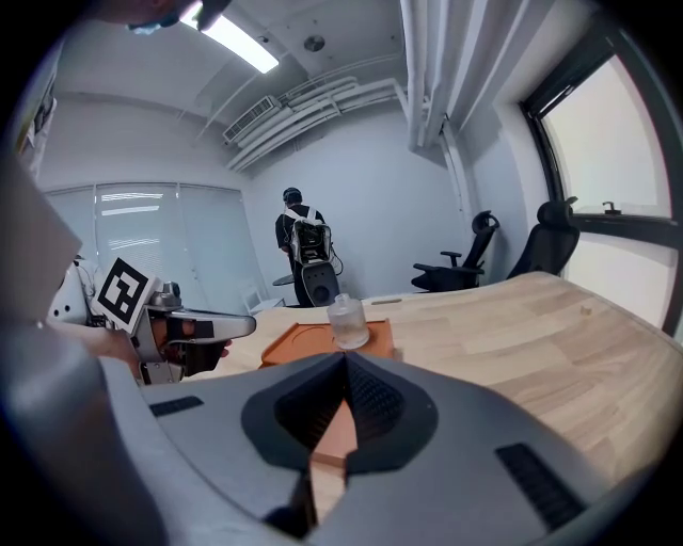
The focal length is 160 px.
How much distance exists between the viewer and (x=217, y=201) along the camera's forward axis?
192.9 cm

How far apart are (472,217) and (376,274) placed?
1324 mm

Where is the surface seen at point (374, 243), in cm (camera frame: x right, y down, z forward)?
(39.0, -38.1, 208.4)

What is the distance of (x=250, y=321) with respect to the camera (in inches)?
7.04

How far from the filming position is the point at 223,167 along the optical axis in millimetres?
1964

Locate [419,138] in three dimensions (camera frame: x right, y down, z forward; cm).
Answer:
(88.3, -157.8, 146.1)

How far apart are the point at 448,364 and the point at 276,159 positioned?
10.242ft

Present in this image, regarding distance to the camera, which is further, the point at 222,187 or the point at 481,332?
the point at 222,187

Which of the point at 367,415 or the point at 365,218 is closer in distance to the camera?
the point at 367,415

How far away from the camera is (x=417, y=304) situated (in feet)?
1.701

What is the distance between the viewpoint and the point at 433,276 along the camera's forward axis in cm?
131.1

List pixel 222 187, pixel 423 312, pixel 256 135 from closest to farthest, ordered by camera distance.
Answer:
pixel 423 312 → pixel 256 135 → pixel 222 187

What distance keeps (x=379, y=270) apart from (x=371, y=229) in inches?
21.58

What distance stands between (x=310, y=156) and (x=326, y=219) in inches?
40.03

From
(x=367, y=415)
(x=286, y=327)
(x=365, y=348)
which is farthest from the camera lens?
(x=286, y=327)

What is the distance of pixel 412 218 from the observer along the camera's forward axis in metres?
1.866

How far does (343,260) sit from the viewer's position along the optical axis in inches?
88.31

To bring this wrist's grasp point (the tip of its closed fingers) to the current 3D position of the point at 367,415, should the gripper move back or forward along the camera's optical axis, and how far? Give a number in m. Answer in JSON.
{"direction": "back", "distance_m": 0.031}

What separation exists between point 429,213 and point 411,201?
0.274 m

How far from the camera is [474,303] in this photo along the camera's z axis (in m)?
0.413

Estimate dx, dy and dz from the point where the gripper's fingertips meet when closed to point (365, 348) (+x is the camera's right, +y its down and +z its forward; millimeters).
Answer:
(44, 81, 162)

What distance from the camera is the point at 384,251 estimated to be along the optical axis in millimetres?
2065

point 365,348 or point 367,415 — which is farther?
point 365,348

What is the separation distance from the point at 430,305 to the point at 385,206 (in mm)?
1750

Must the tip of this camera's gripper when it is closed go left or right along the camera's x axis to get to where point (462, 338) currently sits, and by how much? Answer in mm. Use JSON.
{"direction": "right", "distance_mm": 269}

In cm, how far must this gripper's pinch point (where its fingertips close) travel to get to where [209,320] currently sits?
14.1

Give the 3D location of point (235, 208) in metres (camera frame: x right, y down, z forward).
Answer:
(-1.768, -1.040, 2.222)
